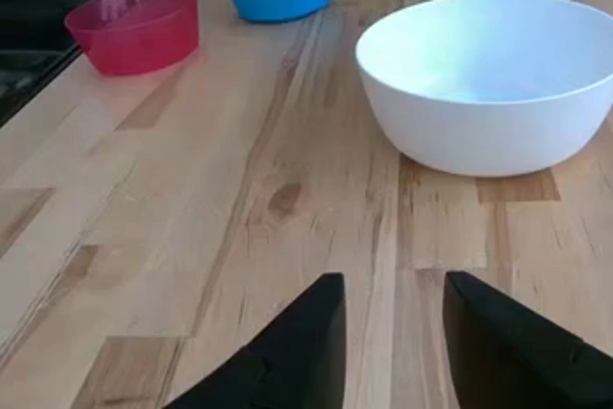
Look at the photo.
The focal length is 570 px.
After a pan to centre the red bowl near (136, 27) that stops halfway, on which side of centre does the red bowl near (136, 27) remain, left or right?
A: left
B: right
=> A
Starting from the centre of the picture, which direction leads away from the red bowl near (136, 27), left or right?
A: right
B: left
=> A
